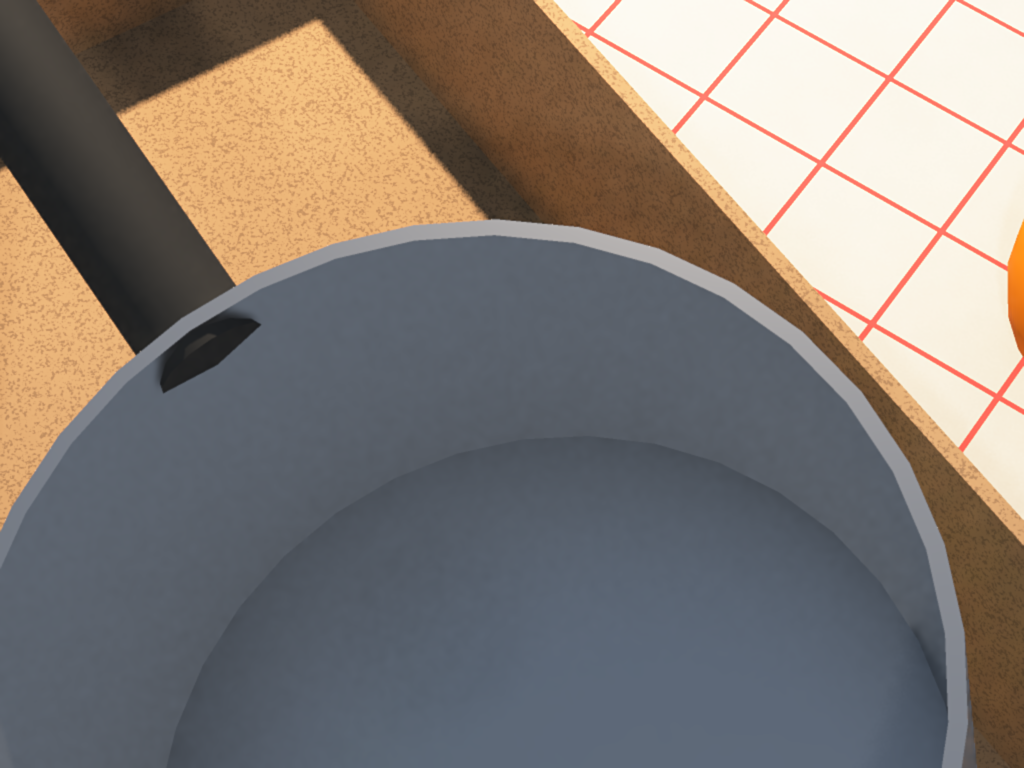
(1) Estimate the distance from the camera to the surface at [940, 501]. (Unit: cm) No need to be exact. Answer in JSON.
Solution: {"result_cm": 59}
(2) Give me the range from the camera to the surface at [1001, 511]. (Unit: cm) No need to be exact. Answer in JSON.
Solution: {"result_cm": 57}
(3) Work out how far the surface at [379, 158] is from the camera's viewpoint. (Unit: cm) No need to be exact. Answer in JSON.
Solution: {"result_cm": 70}
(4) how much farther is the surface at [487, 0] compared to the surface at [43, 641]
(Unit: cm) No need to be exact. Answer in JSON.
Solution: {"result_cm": 18}
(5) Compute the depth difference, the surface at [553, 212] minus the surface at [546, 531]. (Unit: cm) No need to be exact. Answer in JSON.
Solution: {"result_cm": 15}
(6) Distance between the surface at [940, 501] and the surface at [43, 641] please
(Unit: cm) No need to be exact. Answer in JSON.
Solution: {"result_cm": 21}
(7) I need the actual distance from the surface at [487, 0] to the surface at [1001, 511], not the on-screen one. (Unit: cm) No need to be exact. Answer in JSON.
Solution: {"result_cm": 19}
